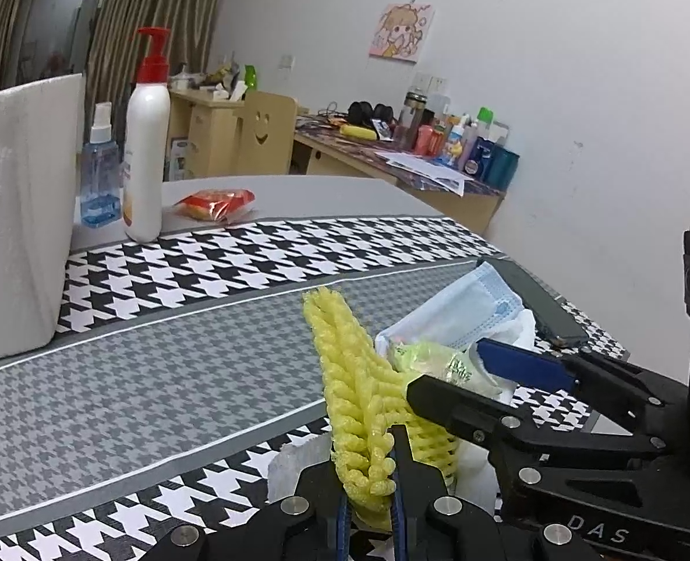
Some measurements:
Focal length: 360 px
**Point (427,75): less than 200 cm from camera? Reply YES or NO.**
YES

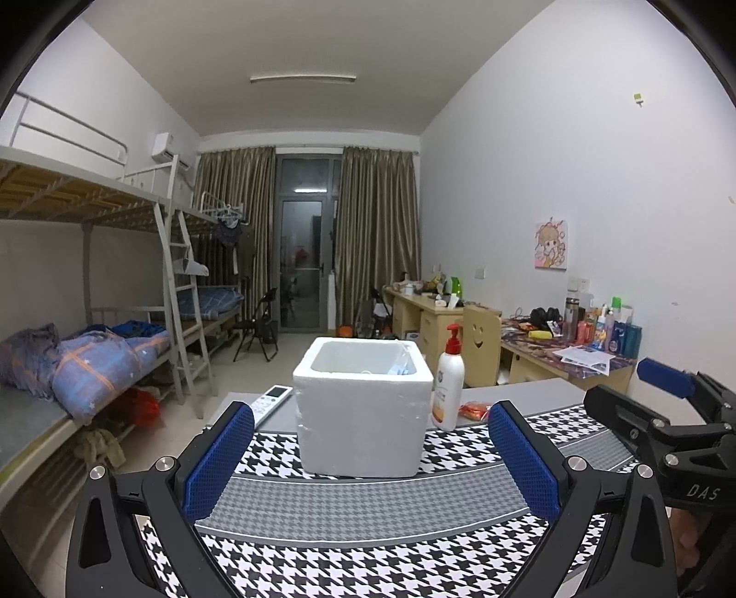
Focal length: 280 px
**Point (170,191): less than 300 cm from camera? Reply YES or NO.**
YES

